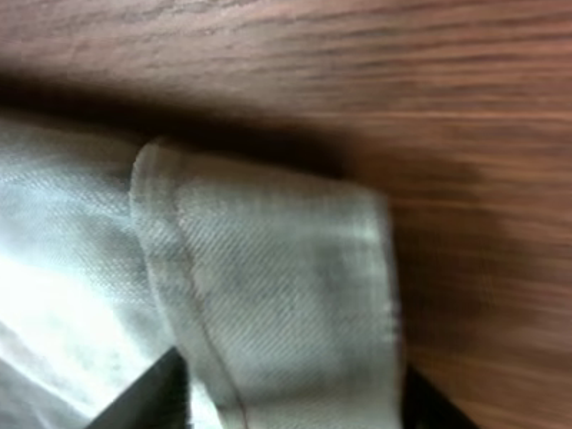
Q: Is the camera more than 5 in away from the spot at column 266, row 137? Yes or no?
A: No.
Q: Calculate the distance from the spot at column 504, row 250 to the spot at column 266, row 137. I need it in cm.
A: Around 4.2 cm.
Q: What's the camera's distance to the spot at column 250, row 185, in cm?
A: About 7.4 cm.
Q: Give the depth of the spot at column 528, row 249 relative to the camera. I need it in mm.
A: Around 70 mm.
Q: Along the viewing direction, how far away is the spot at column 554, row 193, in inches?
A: 2.5 in from the camera.
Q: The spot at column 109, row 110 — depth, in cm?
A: It's about 9.2 cm away.
